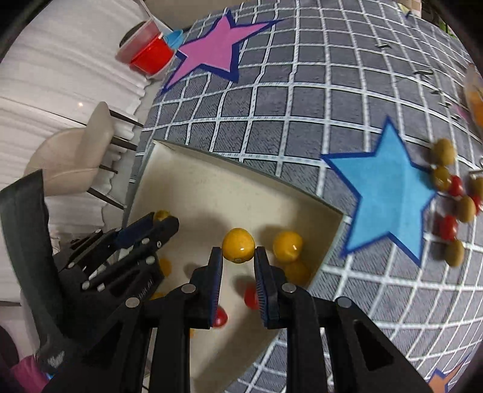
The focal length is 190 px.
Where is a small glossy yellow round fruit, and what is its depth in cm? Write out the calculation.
Location: (238, 243)
Endpoints: (238, 228), (238, 263)
Size in pixels = 263 - 228 = 35 px
True size ~ 2.3 cm
Depth = focal length * true size / size in pixels = 190 * 2.3 / 35 = 12.5 cm
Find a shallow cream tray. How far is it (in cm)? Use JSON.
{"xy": [213, 194], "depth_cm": 18.9}
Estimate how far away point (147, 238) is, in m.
0.14
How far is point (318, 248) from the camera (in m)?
0.14
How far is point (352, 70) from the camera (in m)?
0.13
